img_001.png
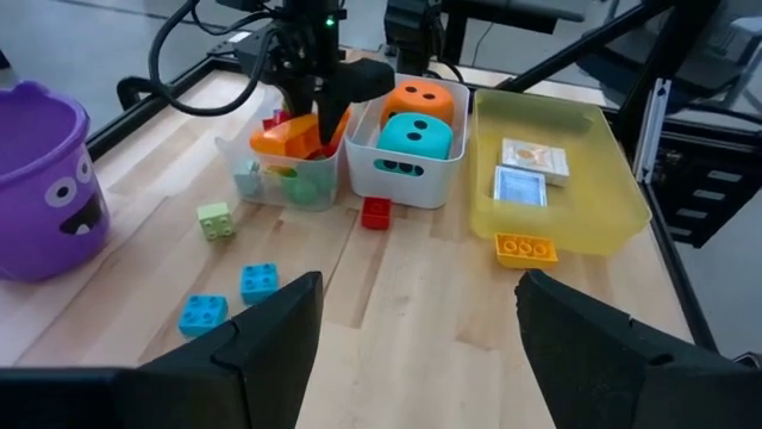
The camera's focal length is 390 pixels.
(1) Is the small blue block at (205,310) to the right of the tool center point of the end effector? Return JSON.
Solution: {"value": false}
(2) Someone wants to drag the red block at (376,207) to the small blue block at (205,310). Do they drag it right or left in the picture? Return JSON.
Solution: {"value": "left"}
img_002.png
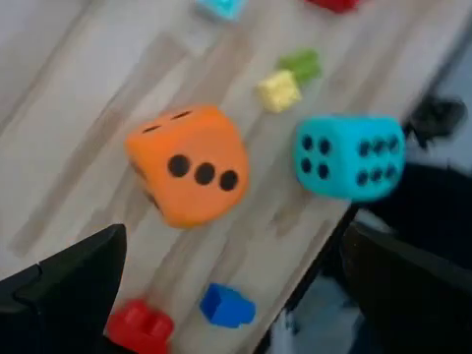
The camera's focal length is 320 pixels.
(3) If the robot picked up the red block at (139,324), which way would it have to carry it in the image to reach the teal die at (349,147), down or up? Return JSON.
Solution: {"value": "up"}
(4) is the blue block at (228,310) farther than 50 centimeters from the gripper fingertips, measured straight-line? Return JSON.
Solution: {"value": false}
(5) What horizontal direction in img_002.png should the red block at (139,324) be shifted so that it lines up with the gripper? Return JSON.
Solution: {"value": "right"}
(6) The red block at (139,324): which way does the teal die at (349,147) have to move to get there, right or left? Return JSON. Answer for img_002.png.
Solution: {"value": "left"}
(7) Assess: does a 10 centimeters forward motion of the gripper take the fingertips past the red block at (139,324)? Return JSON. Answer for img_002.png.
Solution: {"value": false}
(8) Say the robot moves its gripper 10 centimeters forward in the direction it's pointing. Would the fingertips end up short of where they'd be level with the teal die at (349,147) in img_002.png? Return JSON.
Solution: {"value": true}
